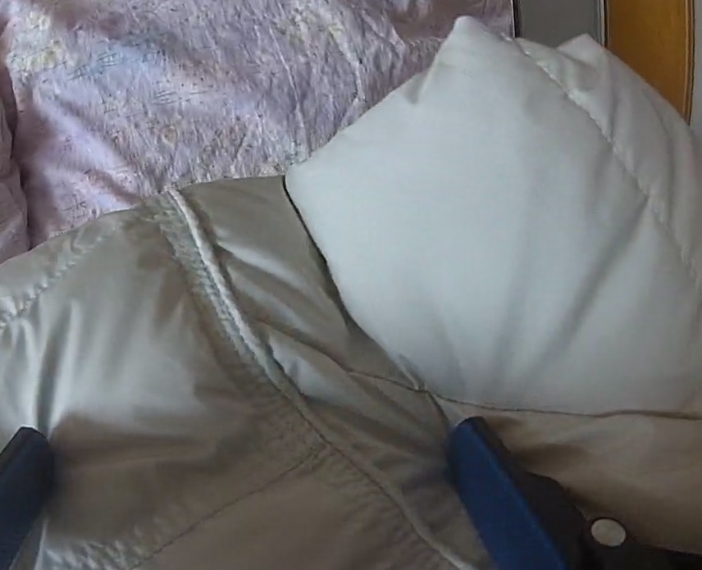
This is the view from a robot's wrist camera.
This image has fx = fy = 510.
<question>Figure out whether the spot at (x=8, y=108) or the spot at (x=457, y=545) is nearer the camera.</question>
<answer>the spot at (x=457, y=545)</answer>
<question>Work out how far the spot at (x=203, y=8) is from the camera's viewpoint. [centimeters]</question>
<answer>34 centimeters</answer>
<question>Give me the depth of the spot at (x=89, y=13). [centimeters]</question>
<answer>31 centimeters</answer>
<question>Is the distance from the camera to the spot at (x=526, y=405) greater than the distance to the spot at (x=454, y=554)? (yes/no)</question>
<answer>yes</answer>
<question>The spot at (x=203, y=8) to the spot at (x=526, y=405), how far? [centimeters]</question>
<answer>37 centimeters</answer>
<question>At what distance from the camera does the spot at (x=510, y=317) appear? [centimeters]</question>
<answer>12 centimeters</answer>
